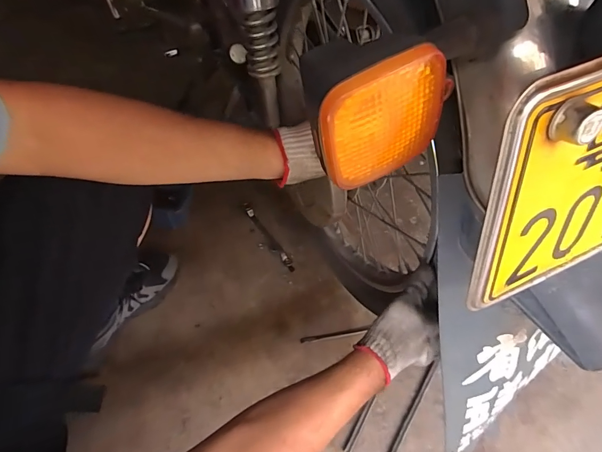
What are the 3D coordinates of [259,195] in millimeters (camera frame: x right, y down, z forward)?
(-101, -74, 898)

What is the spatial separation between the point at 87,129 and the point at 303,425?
339 millimetres

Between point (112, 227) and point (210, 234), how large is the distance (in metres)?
0.387

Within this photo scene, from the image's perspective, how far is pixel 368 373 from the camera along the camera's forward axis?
15.26 inches

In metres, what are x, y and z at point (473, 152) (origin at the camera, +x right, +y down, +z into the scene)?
(0.127, -0.054, 0.270)

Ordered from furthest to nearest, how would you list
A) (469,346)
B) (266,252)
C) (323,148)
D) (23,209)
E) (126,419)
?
(266,252) → (126,419) → (23,209) → (469,346) → (323,148)

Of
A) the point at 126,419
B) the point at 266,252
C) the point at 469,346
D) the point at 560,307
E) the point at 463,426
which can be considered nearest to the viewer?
the point at 560,307

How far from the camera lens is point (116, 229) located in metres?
0.483

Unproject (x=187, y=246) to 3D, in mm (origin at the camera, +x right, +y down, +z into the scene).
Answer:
(-263, 47, 848)

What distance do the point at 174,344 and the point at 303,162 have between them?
543 mm

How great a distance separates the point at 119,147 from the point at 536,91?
0.327 meters

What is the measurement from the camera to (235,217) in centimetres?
88.5

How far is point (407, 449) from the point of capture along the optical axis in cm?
64.6

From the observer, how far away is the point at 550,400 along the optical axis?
27.80 inches

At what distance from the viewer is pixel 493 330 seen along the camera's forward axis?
0.325 metres

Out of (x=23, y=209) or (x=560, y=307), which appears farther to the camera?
(x=23, y=209)

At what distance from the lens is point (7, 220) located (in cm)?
43.0

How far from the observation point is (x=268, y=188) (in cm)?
89.2

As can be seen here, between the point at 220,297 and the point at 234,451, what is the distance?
47.8 cm

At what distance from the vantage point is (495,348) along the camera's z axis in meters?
0.334

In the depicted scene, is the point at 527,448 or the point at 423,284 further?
the point at 527,448

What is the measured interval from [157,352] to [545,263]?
68.5 centimetres
